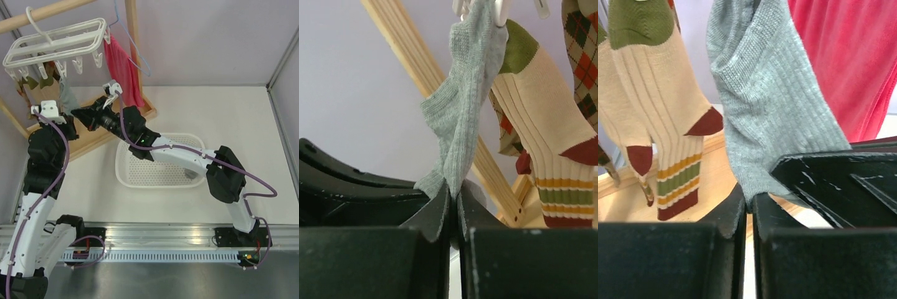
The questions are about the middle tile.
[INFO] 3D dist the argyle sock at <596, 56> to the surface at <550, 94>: 9.1 centimetres
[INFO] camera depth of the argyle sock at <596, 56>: 27.2 centimetres
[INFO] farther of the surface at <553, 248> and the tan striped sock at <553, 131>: The tan striped sock at <553, 131>
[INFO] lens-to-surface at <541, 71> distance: 23.0 centimetres
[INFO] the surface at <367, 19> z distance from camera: 40.2 centimetres
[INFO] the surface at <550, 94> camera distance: 24.1 centimetres
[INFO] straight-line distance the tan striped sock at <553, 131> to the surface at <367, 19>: 34.3 centimetres
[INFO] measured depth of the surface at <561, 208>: 32.8 centimetres
